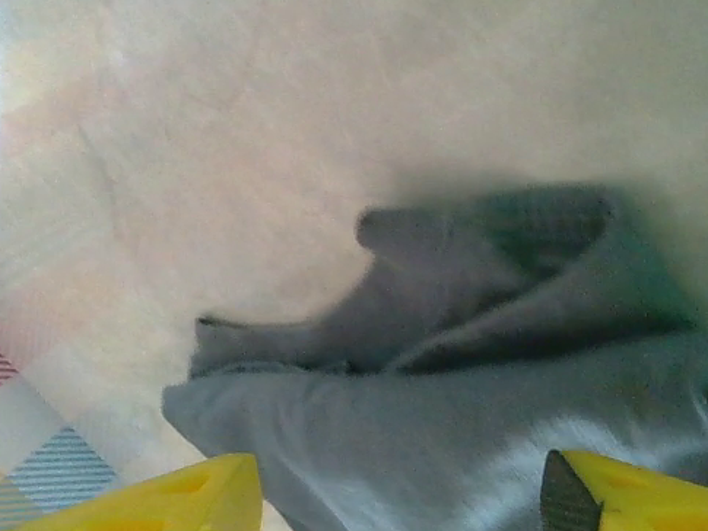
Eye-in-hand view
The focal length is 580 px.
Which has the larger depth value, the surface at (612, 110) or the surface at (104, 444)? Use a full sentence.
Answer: Of the surface at (612, 110) and the surface at (104, 444), the one farther from the camera is the surface at (104, 444).
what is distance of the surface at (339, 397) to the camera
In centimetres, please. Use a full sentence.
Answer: By my estimate, the surface at (339, 397) is 17.5 cm from the camera.
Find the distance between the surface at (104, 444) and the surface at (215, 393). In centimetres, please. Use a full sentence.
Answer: Measured point to point, the surface at (104, 444) and the surface at (215, 393) are 44.3 cm apart.
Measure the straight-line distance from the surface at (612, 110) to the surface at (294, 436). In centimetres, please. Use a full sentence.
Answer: The surface at (294, 436) lies at a distance from the surface at (612, 110) of about 13.9 cm.
